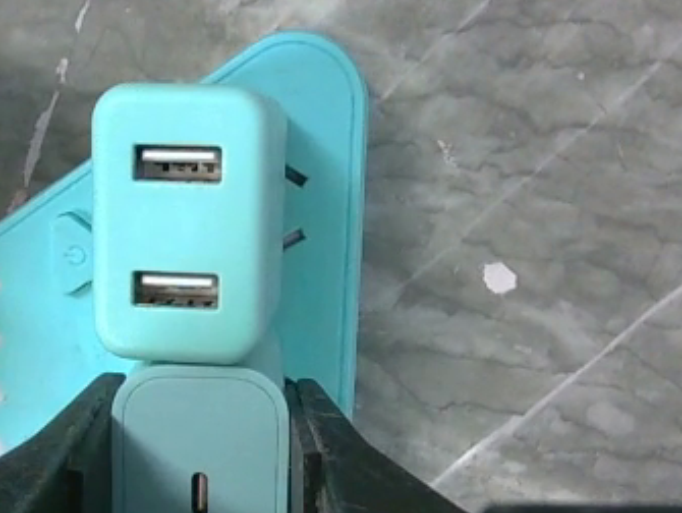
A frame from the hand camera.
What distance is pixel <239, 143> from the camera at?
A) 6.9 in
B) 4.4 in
B
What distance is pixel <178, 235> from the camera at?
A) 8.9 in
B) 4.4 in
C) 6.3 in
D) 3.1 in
B
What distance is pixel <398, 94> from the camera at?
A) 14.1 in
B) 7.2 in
B
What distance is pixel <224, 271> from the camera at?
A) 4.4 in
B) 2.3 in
A
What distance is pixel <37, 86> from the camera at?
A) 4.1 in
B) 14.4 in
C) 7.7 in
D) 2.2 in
C
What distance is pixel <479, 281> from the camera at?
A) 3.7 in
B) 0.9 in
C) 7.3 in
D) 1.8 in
C
